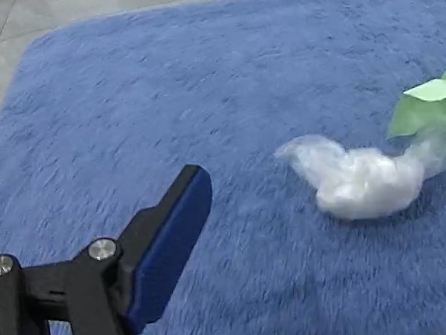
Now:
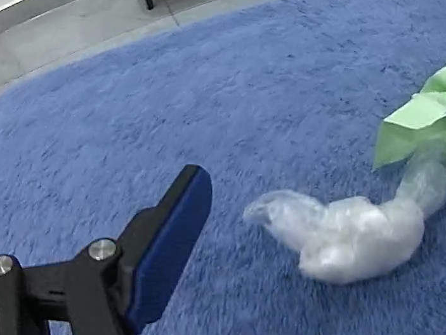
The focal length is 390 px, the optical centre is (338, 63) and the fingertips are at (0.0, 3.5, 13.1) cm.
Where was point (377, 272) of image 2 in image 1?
[380, 213]
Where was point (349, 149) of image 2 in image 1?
[369, 118]
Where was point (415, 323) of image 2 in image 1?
[403, 265]
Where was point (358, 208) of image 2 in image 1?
[373, 156]
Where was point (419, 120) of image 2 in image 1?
[431, 95]
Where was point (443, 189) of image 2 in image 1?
[443, 157]
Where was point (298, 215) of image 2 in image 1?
[322, 156]
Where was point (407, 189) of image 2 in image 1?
[414, 151]
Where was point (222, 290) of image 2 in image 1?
[244, 213]
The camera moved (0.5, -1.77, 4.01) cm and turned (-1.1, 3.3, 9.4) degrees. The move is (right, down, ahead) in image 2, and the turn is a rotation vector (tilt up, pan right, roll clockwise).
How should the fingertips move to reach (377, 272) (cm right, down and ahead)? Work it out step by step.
Same point in image 1: (380, 213)
Lens distortion: too large to triangulate
Depth ~ 13.6 cm
Right of the camera ~ 1.5 cm
Down from the camera ~ 8.1 cm
From the fingertips = (right, down, depth) - fingertips = (1.5, 8.1, 13.6) - (0.0, 3.5, 13.1) = (1.5, 4.6, 0.5) cm
Would the fingertips close on that exact spot? no
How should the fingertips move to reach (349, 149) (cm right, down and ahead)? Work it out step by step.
Same point in image 1: (369, 118)
Lens distortion: small
Corrected for the turn = (369, 118) rotated by (1.1, -3.3, -9.4) degrees = (354, 106)
Disparity in y = 106 - 149 = -43 px
Pixels from centre = 106 - 63 = 43 px
Depth = (focal length * move down - pixels from centre * move ahead) / disparity = (390 * (-1.77) - 43 * 4.01) / (-43) = (-690.3 - 172.43) / (-43) = -862.73 / (-43) = 20.1 cm
Right of the camera = (x - centre x) * depth / focal length = (349 - 338) * 20.1 / 390 = 0.6 cm
Down from the camera = (y - centre y) * depth / focal length = (149 - 63) * 20.1 / 390 = 4.4 cm
From the fingertips = (right, down, depth) - fingertips = (0.6, 4.4, 20.1) - (0.0, 3.5, 13.1) = (0.6, 0.9, 7.0) cm
Would the fingertips close on that exact spot? no
